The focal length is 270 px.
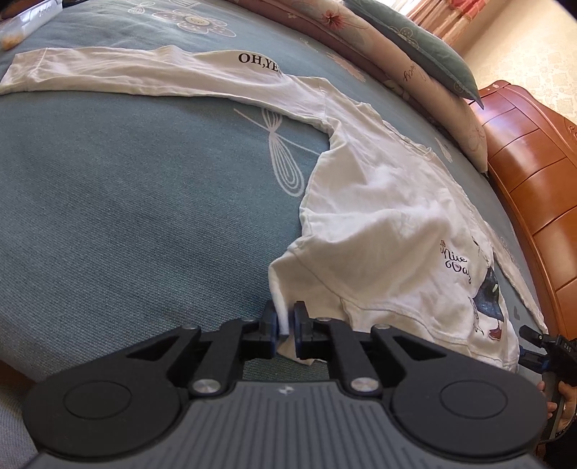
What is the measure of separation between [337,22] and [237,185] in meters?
0.85

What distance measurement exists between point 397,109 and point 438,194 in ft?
1.27

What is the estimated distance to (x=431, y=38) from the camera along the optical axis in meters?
0.73

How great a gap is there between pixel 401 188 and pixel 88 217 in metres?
0.35

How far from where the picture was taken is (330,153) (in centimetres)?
26.8

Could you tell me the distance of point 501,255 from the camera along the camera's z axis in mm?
502

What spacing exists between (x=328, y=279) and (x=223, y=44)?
0.40 meters

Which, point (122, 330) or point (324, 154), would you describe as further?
point (324, 154)

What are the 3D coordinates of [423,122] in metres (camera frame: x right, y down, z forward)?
(0.479, -0.419, 0.776)

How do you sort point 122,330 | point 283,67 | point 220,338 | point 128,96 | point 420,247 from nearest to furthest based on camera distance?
point 220,338 → point 122,330 → point 128,96 → point 420,247 → point 283,67

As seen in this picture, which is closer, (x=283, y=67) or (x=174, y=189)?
(x=174, y=189)

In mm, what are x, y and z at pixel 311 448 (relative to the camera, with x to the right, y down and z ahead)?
(5, 39, 40)

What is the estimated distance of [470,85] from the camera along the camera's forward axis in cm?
75.5

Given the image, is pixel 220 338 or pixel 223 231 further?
pixel 223 231

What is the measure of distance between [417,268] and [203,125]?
0.24 m

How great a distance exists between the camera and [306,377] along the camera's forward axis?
0.478ft

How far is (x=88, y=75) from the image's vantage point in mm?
171

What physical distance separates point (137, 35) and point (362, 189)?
38.0 centimetres

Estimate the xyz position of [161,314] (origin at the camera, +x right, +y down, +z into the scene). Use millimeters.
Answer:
(-65, 37, 128)

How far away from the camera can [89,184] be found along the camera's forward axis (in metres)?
0.14

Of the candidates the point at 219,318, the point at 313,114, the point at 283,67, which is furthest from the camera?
the point at 283,67

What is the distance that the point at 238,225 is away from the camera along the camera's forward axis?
17.9cm

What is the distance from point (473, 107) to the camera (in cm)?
124.4
